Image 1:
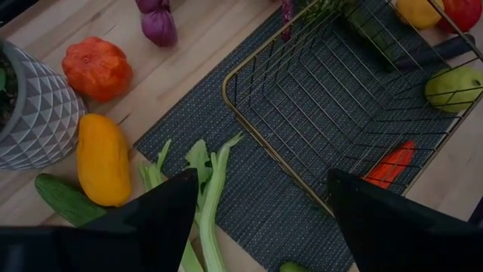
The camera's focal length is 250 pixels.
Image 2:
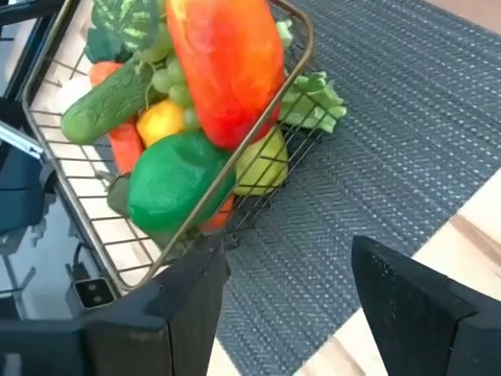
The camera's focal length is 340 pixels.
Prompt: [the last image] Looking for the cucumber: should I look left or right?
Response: Left.

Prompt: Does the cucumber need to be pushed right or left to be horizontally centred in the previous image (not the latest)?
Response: Right.

